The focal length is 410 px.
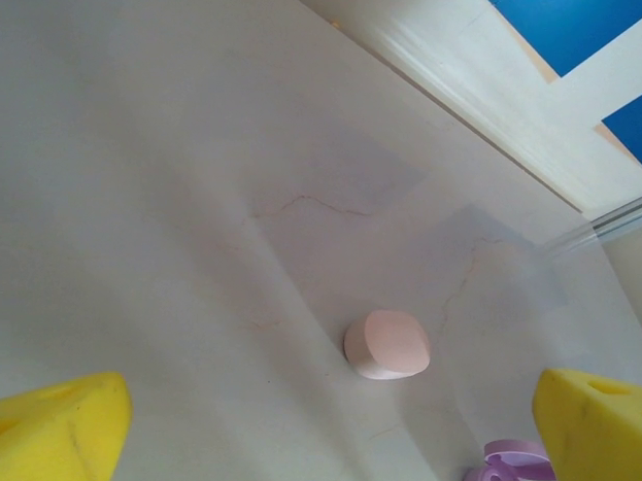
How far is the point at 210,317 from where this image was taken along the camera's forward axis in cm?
20.9

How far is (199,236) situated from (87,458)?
0.518ft

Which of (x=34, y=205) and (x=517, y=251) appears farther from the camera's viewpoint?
(x=517, y=251)

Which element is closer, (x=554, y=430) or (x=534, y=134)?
(x=554, y=430)

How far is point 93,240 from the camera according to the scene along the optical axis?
0.19 meters

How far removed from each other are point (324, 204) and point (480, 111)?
43.2cm

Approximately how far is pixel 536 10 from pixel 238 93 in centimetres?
42.3

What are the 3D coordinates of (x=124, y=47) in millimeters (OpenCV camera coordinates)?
(-128, -125, 262)

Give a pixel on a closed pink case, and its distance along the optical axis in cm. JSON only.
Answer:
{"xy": [387, 345], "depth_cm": 24.2}

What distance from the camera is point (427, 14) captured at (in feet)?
1.65

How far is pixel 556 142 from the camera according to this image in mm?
676

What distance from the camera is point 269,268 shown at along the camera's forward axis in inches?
9.81

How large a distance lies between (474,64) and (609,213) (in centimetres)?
50.1

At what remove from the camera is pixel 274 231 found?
0.874 ft

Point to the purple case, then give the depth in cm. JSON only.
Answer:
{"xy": [506, 466], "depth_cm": 26.8}

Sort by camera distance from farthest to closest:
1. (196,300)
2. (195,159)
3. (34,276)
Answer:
(195,159) → (196,300) → (34,276)

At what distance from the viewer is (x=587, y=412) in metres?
0.07

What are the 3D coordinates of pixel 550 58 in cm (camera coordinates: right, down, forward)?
(31.8, -25.3, 55.3)

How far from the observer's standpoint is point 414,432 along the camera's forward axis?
0.843 feet
